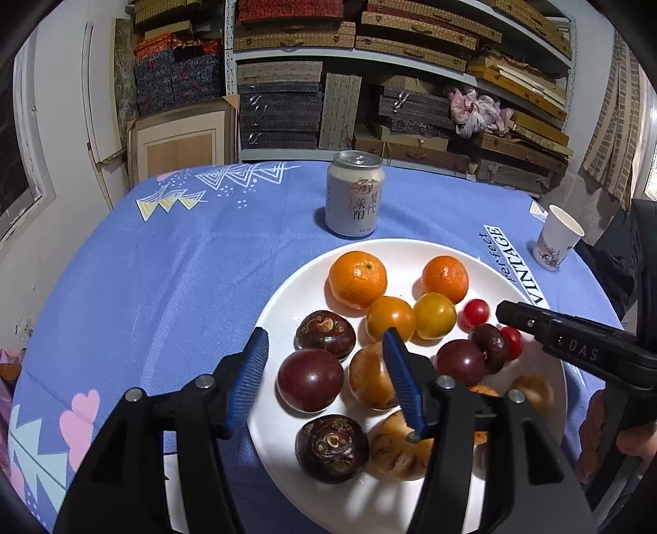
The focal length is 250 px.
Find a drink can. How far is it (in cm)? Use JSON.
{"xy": [355, 199], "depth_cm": 26.1}
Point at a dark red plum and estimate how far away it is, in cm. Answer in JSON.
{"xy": [310, 385], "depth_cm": 12.9}
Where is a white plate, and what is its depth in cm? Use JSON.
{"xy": [288, 295], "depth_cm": 18.8}
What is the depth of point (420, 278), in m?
0.236
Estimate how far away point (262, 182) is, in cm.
38.5
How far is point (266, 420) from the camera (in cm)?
12.3
